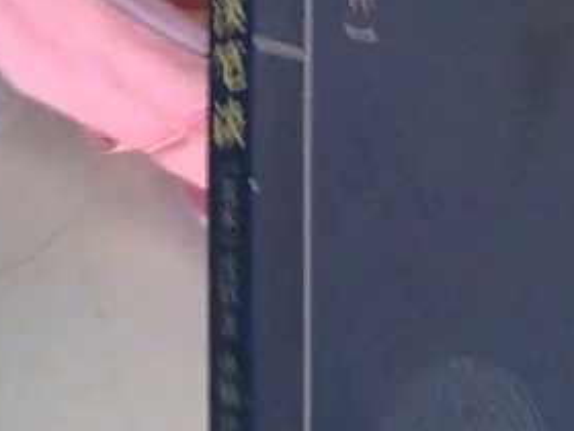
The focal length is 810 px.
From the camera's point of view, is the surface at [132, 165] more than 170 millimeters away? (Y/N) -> Y
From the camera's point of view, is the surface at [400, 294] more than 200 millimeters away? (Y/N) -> N
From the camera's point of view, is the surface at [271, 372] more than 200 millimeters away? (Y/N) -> N
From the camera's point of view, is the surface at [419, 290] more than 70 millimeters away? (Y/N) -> Y
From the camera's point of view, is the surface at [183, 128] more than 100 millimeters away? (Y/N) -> Y
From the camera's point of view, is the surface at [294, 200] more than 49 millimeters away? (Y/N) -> Y
